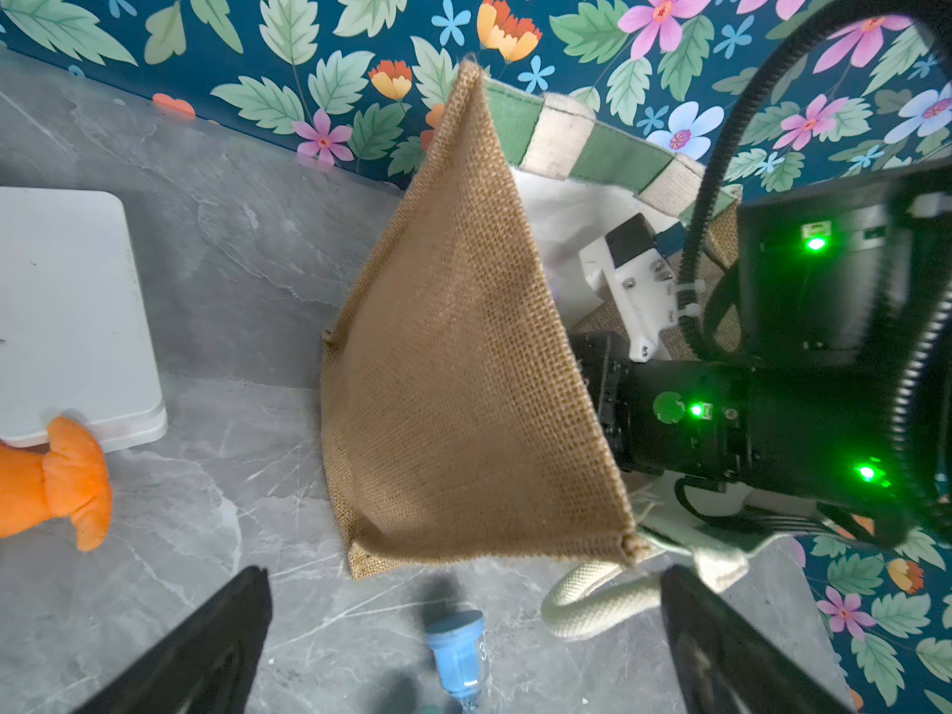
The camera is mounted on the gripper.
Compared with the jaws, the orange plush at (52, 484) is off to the left.
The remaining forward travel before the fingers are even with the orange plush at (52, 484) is 3.3 inches.
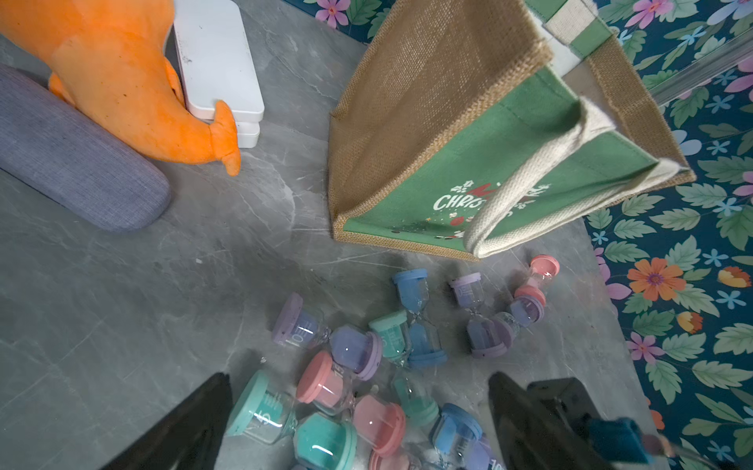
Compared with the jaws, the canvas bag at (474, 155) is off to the right.
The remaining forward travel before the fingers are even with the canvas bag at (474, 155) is 5.5 inches.
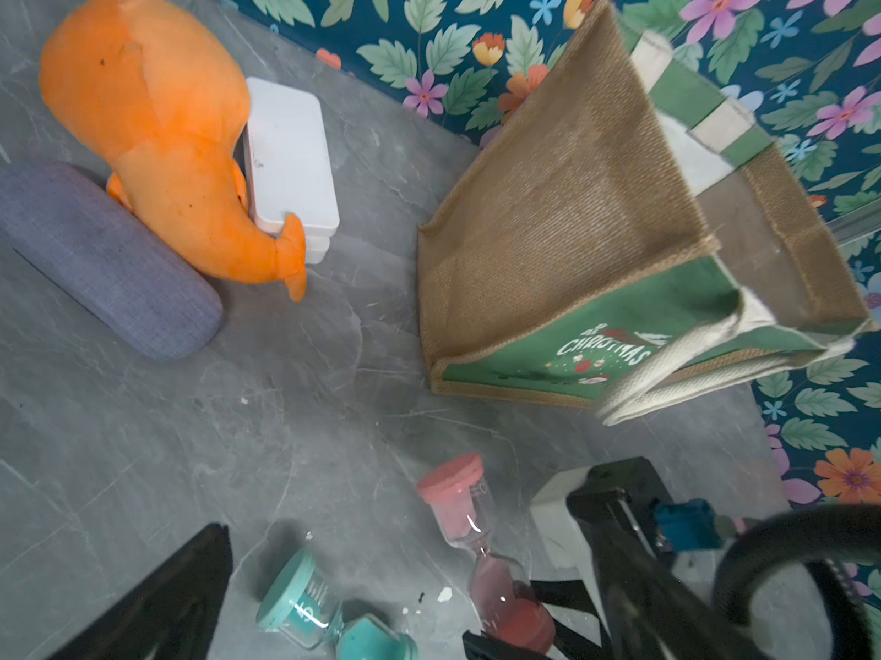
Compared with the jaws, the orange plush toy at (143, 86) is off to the left.
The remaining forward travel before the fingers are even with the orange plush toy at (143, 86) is 8.4 inches.
